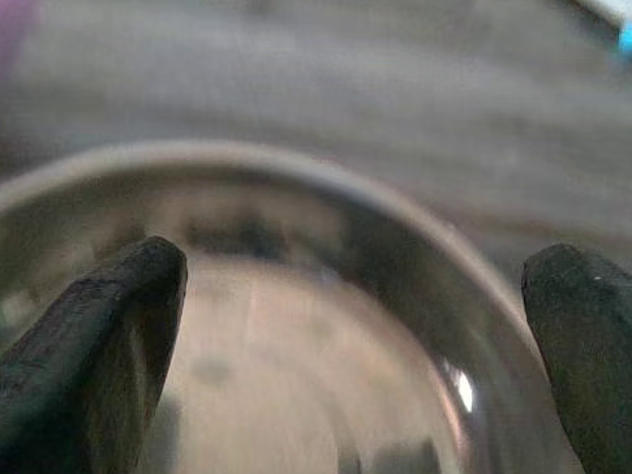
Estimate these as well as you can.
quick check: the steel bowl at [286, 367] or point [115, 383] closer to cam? point [115, 383]
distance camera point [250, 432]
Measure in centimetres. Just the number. 11.6
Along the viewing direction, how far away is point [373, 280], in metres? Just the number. 0.140
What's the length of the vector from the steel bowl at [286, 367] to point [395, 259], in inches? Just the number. 1.6
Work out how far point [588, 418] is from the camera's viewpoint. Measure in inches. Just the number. 3.0
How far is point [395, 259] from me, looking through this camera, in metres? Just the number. 0.139
